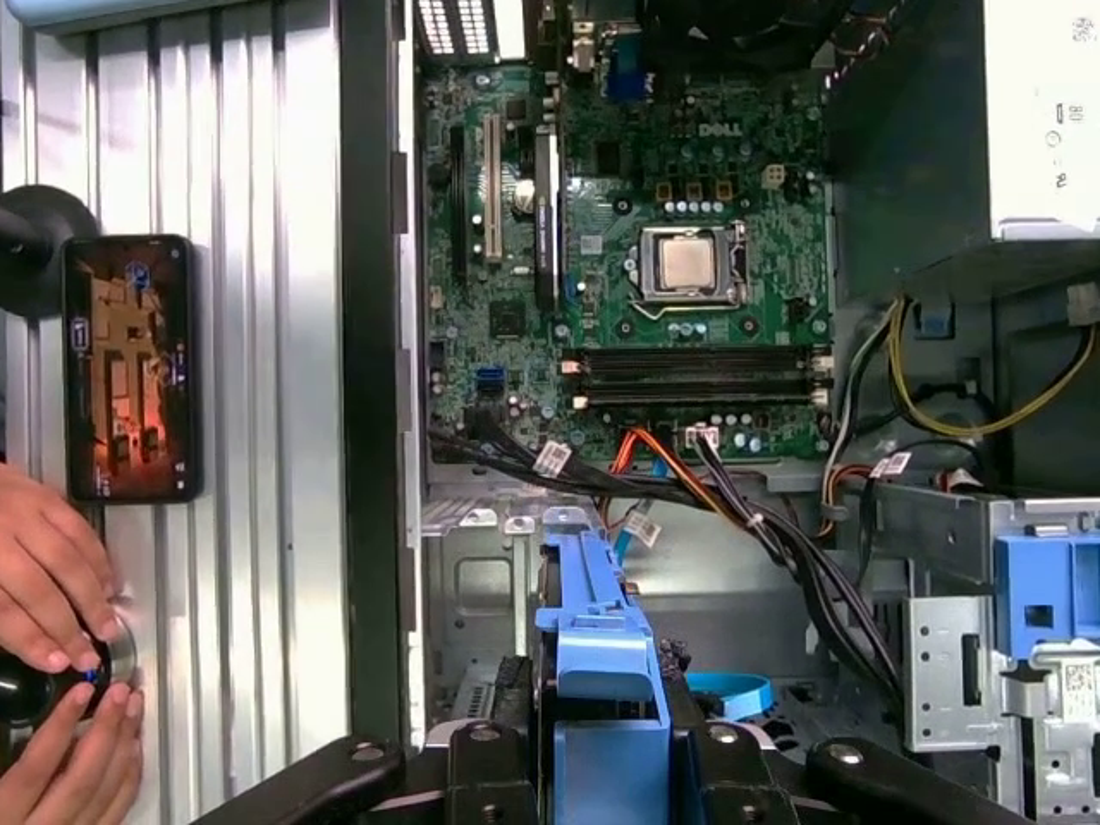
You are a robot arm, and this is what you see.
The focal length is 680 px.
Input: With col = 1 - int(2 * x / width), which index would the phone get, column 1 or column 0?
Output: column 1
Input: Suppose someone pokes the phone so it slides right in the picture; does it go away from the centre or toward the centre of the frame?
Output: toward the centre
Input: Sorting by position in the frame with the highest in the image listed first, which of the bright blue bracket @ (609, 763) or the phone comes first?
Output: the phone
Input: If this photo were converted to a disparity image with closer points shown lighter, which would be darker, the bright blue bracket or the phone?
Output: the phone
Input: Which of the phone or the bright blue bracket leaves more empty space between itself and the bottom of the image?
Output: the phone
